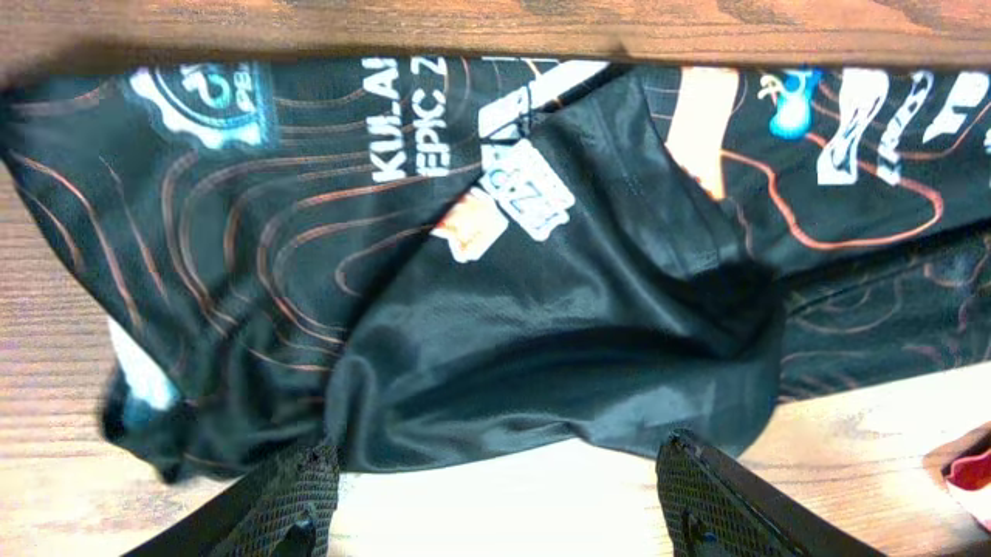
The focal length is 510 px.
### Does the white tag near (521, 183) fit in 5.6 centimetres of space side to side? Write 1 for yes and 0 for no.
1

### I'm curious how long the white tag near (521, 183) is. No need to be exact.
4 centimetres

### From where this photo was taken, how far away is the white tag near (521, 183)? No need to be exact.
20 centimetres

